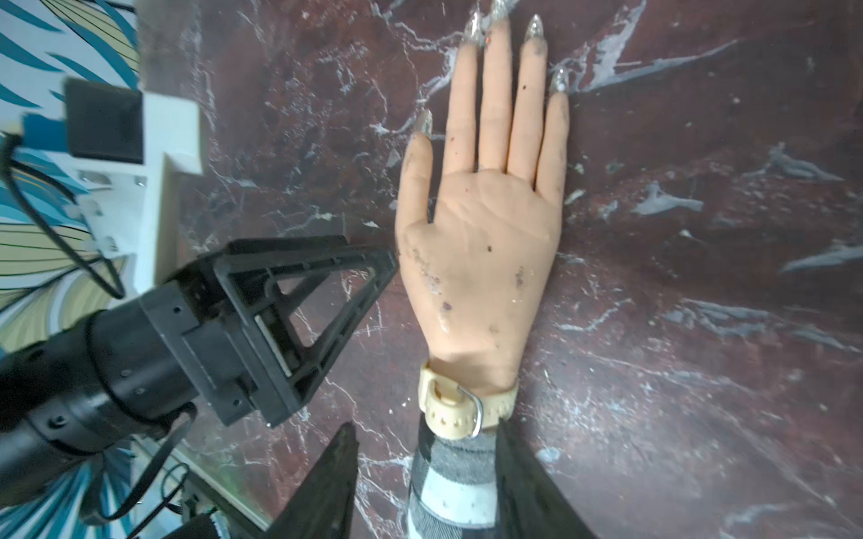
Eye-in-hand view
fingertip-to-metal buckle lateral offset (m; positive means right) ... +0.025
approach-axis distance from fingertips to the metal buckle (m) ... 0.042
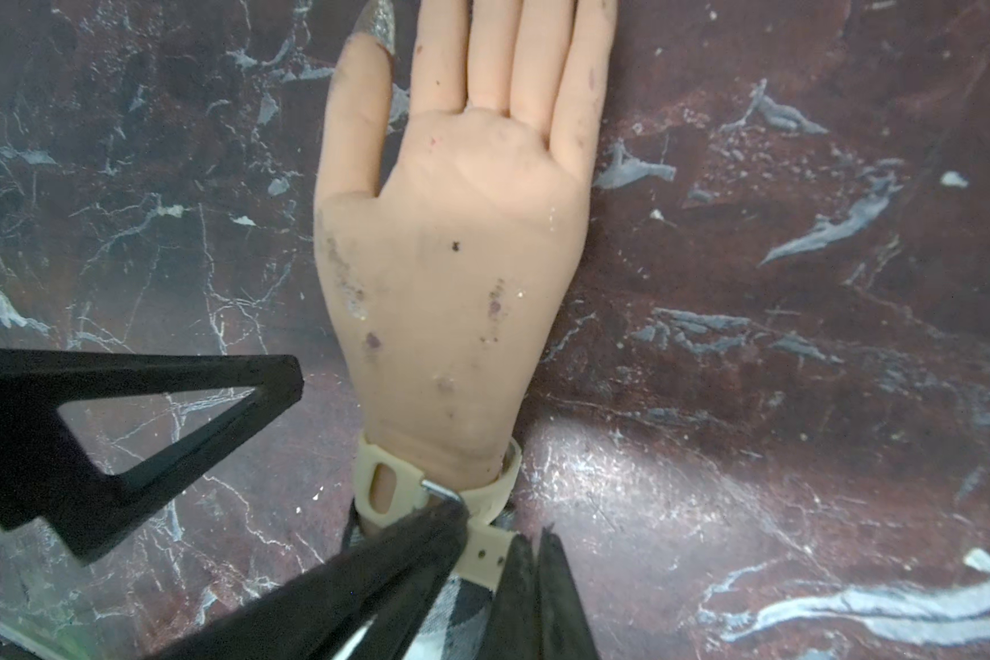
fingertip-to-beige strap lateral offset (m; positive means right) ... -0.015
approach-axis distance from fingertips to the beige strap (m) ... 0.005
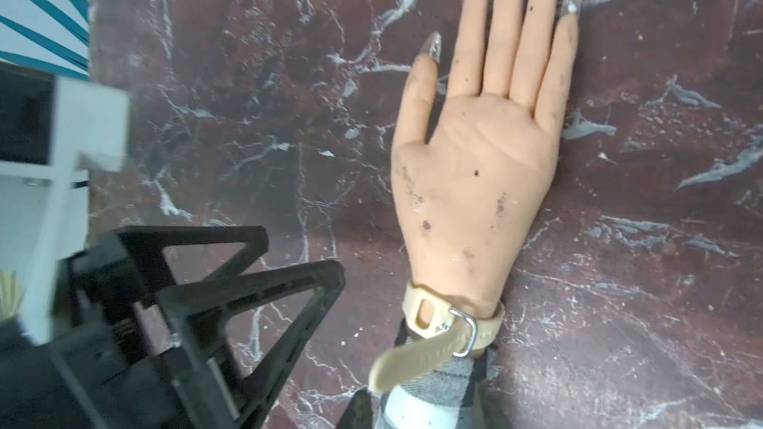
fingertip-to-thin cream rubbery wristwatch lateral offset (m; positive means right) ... +0.014
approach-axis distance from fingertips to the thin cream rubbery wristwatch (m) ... 0.052
